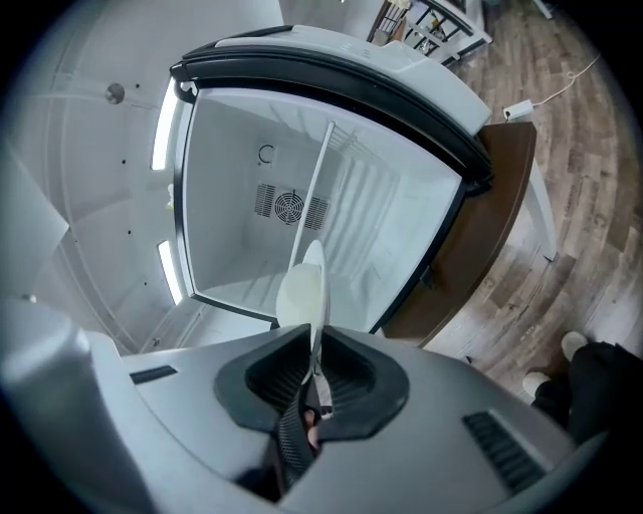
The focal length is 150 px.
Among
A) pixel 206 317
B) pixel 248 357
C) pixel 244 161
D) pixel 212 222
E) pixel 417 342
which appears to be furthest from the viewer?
pixel 206 317

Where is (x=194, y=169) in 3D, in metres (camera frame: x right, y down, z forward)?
(-0.195, -0.132, 0.179)

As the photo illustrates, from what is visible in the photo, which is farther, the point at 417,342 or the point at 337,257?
the point at 337,257

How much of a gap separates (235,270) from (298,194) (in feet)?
0.857

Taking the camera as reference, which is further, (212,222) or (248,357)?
(212,222)

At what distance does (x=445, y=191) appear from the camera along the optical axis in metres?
0.200

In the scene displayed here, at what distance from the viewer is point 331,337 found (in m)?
0.089

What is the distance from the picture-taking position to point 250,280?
0.363 metres

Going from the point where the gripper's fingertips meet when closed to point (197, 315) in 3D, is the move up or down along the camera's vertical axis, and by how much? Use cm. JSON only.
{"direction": "down", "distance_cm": 150.1}

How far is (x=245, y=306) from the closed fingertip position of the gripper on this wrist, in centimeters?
25.0

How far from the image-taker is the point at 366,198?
1.285ft

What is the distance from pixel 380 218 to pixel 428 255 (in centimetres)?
19.3

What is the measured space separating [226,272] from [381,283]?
379mm

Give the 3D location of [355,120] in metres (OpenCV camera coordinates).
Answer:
(0.044, -0.165, 0.152)

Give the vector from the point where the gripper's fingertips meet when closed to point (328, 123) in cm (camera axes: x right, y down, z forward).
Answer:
(1.9, -24.1, 7.5)

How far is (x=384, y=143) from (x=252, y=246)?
16.99 inches

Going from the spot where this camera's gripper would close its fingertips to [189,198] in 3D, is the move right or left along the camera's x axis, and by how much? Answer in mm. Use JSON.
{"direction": "left", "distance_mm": 202}

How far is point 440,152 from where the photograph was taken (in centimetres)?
15.2

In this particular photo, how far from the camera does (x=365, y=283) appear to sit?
404mm

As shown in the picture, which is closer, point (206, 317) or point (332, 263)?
point (332, 263)

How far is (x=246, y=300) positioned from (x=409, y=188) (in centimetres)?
44.1

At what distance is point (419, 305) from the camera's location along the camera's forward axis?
0.877 ft

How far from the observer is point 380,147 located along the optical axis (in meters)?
0.203

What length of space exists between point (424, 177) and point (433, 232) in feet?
0.360

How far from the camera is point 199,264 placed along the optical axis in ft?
0.872

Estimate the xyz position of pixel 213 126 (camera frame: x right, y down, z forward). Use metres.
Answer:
(-0.169, -0.202, 0.170)

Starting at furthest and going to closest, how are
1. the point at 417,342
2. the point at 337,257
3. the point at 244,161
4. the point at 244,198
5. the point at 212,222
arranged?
the point at 337,257
the point at 244,198
the point at 244,161
the point at 212,222
the point at 417,342
